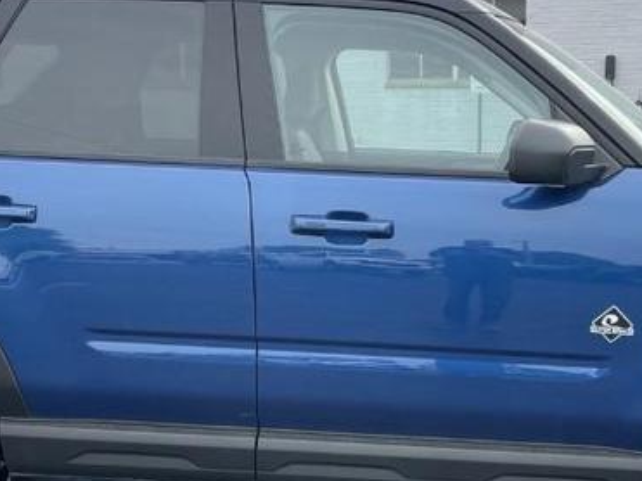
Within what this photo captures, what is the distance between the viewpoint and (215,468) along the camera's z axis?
3.57 metres

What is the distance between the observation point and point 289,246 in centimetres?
342

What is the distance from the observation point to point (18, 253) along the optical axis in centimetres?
355

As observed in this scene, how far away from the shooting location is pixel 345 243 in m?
3.39

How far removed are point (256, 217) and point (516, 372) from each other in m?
0.87

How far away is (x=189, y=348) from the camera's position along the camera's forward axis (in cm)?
351

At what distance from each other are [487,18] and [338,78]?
50 centimetres

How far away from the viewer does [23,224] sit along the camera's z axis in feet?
11.6

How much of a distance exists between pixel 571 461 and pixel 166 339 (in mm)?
1231

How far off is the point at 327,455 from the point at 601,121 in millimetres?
1258

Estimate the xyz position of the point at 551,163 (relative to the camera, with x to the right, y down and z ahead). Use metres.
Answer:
(0.62, -0.21, 3.20)

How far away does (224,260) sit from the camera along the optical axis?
344cm

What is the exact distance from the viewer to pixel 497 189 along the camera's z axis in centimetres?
336

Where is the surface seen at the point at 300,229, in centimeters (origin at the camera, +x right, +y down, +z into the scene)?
(-6, -3, 342)

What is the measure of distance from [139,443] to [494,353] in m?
1.11

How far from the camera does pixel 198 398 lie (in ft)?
11.6

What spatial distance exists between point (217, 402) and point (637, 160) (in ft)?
4.64

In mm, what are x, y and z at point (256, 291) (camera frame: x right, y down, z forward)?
(-182, 148, 3436)
